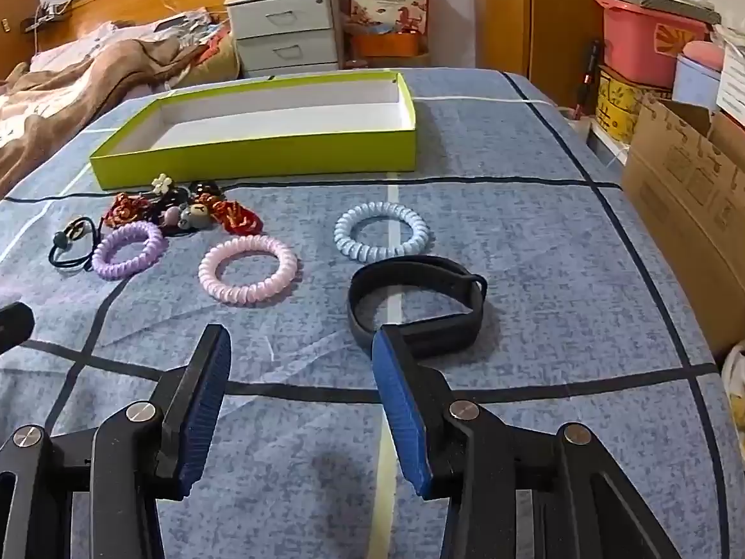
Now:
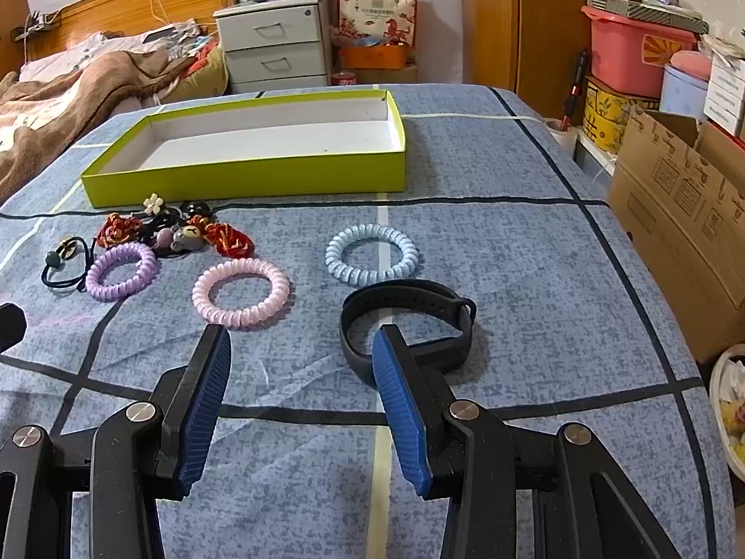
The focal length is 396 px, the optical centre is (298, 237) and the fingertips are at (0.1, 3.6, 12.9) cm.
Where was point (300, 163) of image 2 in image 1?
[310, 142]
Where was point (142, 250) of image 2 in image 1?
[149, 229]
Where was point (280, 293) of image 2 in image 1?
[288, 269]
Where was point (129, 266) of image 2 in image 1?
[136, 244]
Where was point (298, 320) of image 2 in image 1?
[305, 296]
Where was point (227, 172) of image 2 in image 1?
[237, 151]
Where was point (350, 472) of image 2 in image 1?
[355, 451]
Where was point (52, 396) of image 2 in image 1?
[55, 373]
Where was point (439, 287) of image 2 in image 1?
[449, 264]
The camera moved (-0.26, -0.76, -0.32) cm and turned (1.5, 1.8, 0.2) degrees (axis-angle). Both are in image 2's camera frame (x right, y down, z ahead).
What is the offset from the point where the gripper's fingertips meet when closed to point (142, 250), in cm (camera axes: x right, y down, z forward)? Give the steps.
In image 1: (149, 229)
Lens distortion: too large to triangulate
Estimated depth ≈ 25.2 cm
Right of the camera ≈ -10.6 cm
Down from the camera ≈ 0.9 cm
From the fingertips = (right, down, depth) - fingertips = (-10.6, 0.9, 25.2) - (0.1, 3.6, 12.9) = (-10.7, -2.7, 12.3) cm
Would the fingertips close on that exact spot? no
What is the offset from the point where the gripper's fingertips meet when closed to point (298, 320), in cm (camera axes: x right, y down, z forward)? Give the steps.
In image 1: (305, 296)
Lens distortion: too large to triangulate
Estimated depth ≈ 20.1 cm
Right of the camera = (x - centre x) × depth / focal length = (298 - 298) × 20.1 / 396 = 0.0 cm
Down from the camera = (y - centre y) × depth / focal length = (320 - 237) × 20.1 / 396 = 4.2 cm
From the fingertips = (right, down, depth) - fingertips = (0.0, 4.2, 20.1) - (0.1, 3.6, 12.9) = (-0.1, 0.6, 7.2) cm
Would the fingertips close on that exact spot? no
